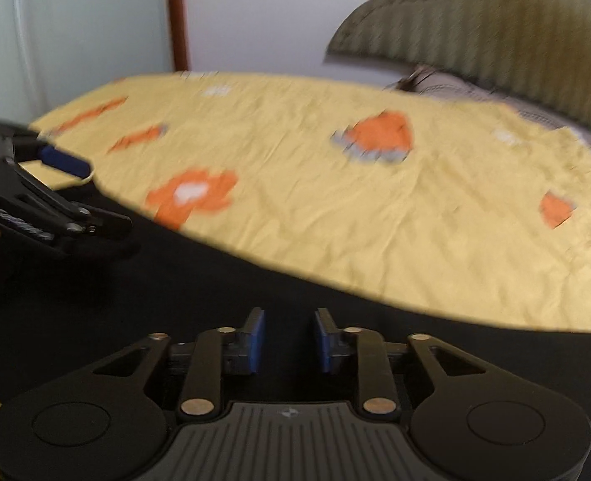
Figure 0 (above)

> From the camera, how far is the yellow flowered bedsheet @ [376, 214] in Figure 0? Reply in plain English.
The yellow flowered bedsheet @ [376, 214] in Figure 0 has a depth from the camera of 25.6 centimeters.
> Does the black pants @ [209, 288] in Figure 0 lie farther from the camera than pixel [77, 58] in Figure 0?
No
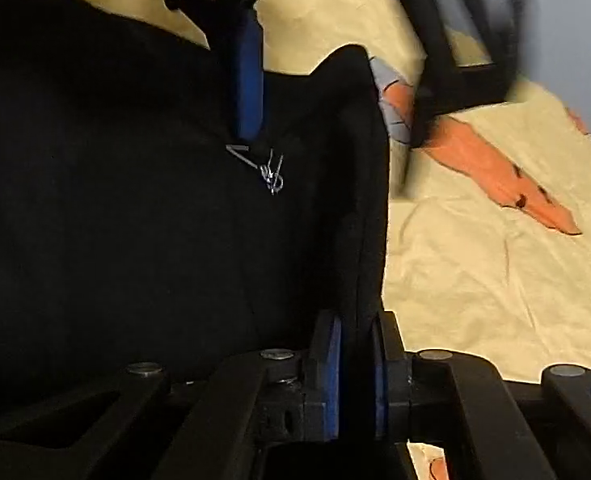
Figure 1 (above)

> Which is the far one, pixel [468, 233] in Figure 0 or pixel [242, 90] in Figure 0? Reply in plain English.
Of the two, pixel [468, 233] in Figure 0 and pixel [242, 90] in Figure 0, the farther is pixel [242, 90] in Figure 0.
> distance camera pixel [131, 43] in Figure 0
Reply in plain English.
The range from the camera to pixel [131, 43] in Figure 0 is 99.5 centimeters.
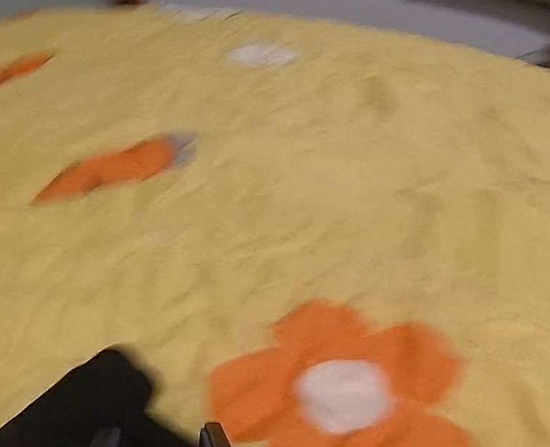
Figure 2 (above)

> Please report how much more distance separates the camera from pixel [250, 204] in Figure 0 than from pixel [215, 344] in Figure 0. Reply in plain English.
The extra depth of pixel [250, 204] in Figure 0 over pixel [215, 344] in Figure 0 is 17.8 centimeters.
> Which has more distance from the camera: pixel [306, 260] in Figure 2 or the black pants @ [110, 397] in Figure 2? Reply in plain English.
Comparing the black pants @ [110, 397] in Figure 2 with pixel [306, 260] in Figure 2, the object at greater depth is pixel [306, 260] in Figure 2.
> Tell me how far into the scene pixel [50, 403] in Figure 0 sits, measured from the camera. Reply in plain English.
The camera sees pixel [50, 403] in Figure 0 at a depth of 4.4 centimeters.
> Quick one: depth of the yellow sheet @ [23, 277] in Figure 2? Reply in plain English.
Relative to the camera, the yellow sheet @ [23, 277] in Figure 2 sits at a depth of 22.1 centimeters.
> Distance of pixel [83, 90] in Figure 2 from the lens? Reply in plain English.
The photo places pixel [83, 90] in Figure 2 at a depth of 41.2 centimeters.
